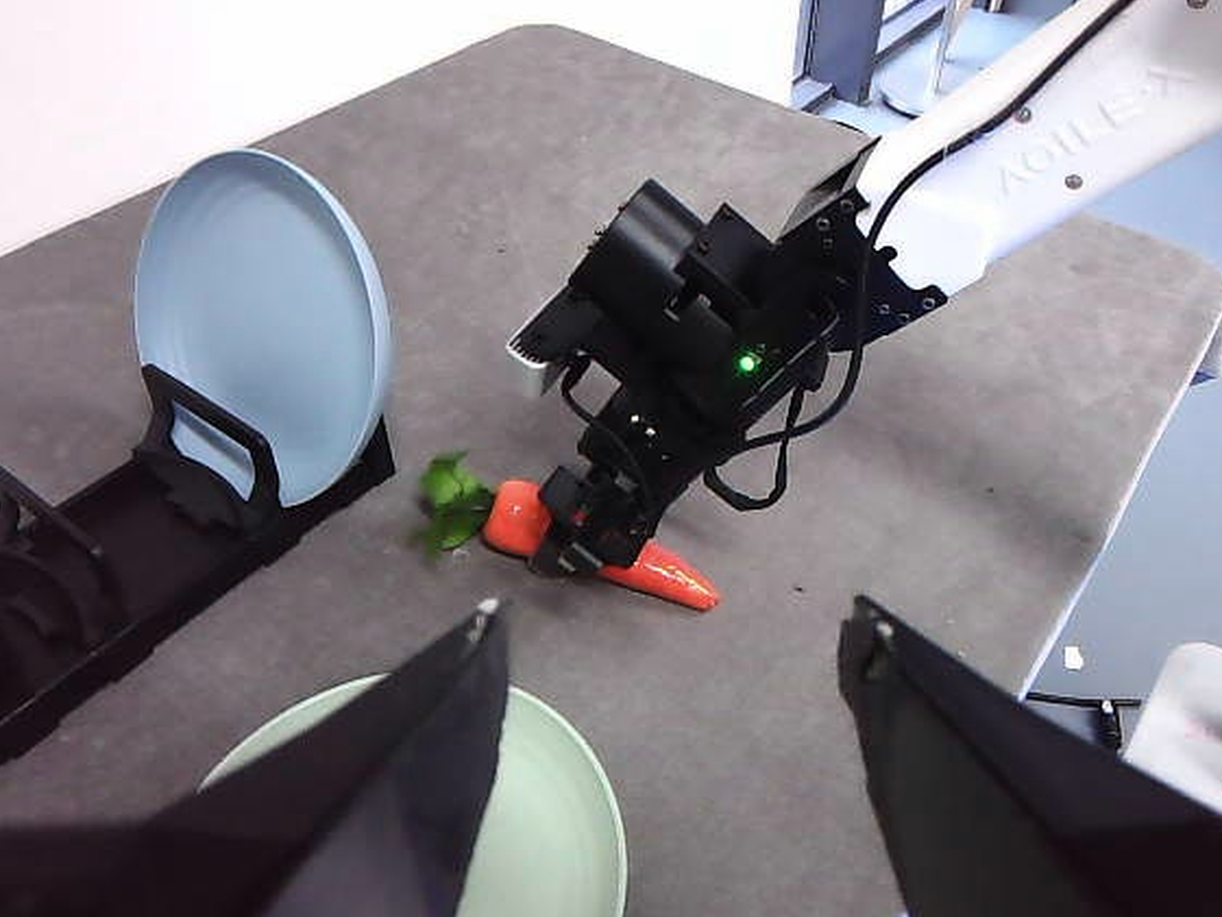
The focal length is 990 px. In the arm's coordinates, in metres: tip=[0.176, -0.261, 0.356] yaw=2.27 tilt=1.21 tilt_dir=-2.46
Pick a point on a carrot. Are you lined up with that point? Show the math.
Carrot: pixel (671, 578)
Going straight down, the gripper lands: below the picture
Error right in the picture ≈ 0.008 m
Error up in the picture ≈ 0.278 m
Picture right, in the arm's axes = (cos(yaw), sin(yaw)) = (cos(2.27), sin(2.27)) = (-0.644, 0.765)
Picture up, in the arm's axes = (-sin(yaw), cos(yaw)) = (-0.765, -0.644)
Move = error right · picture right + error up · picture up = 0.008 · (-0.644, 0.765) + 0.278 · (-0.765, -0.644) = (-0.218, -0.173) m
Goal = tip + move = (0.176, -0.261) + (-0.218, -0.173) = (-0.042, -0.434) m
Distance to move = √((-0.218)² + (-0.173)²) = 0.278 m
Lined up (within 0.02 m)? 0.278 ≥ 0.02, so no
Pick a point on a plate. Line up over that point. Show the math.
Plate: pixel (556, 826)
Going straight down, the gripper lands: below the picture
Error right in the picture ≈ -0.045 m
Error up in the picture ≈ 0.146 m
Picture right, in the arm's axes = (cos(yaw), sin(yaw)) = (cos(2.27), sin(2.27)) = (-0.644, 0.765)
Picture up, in the arm's axes = (-sin(yaw), cos(yaw)) = (-0.765, -0.644)
Move = error right · picture right + error up · picture up = -0.045 · (-0.644, 0.765) + 0.146 · (-0.765, -0.644) = (-0.083, -0.128) m
Goal = tip + move = (0.176, -0.261) + (-0.083, -0.128) = (0.093, -0.389) m
Distance to move = √((-0.083)² + (-0.128)²) = 0.153 m
Lined up before moving (within 0.02 m)? 0.153 ≥ 0.02, so no
